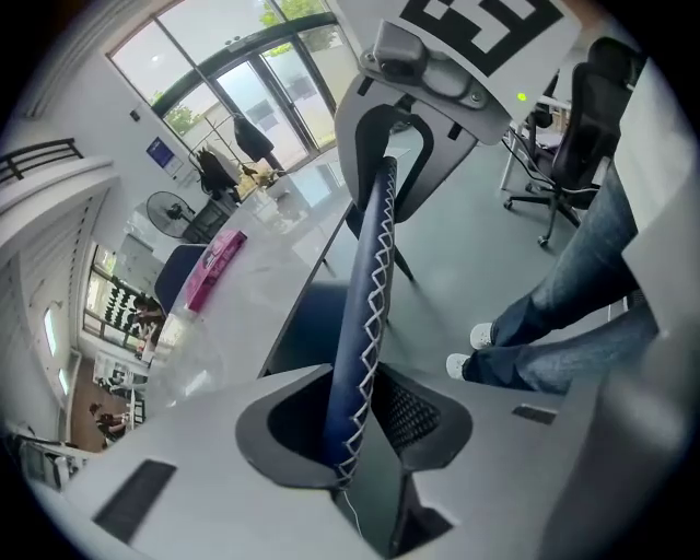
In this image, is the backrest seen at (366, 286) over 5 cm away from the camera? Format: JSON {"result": true}
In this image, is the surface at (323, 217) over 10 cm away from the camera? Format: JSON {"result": true}
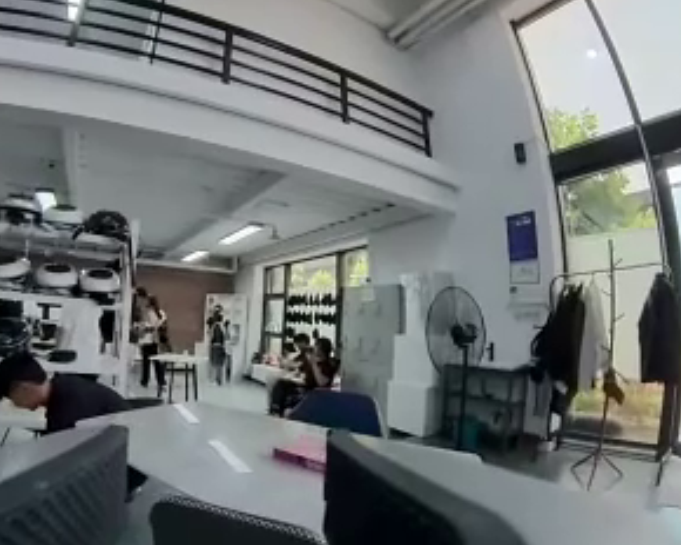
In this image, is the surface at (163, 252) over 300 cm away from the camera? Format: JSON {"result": true}
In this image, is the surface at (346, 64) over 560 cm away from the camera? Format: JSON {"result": false}
